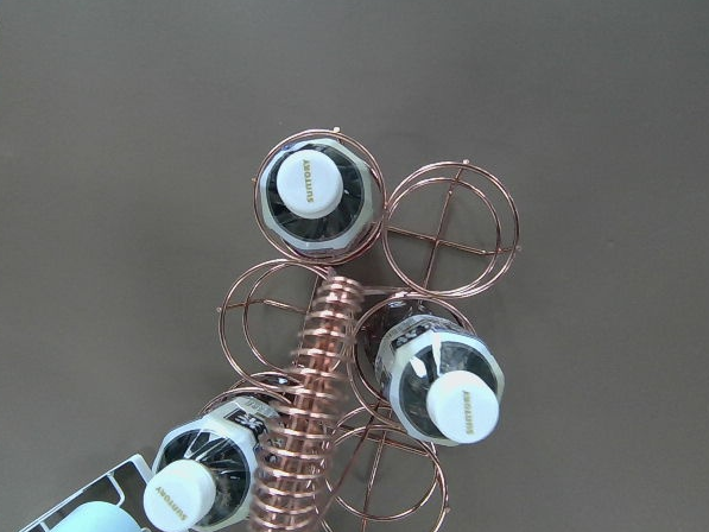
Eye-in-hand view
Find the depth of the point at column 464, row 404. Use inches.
about 10.1 inches

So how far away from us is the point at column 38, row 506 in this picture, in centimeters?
about 46.4 centimeters

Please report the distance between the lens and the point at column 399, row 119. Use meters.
about 0.452 meters

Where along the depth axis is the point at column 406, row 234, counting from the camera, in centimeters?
about 44.9 centimeters

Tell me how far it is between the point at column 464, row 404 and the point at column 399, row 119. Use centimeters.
about 26.9 centimeters

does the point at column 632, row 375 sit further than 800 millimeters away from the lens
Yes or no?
no

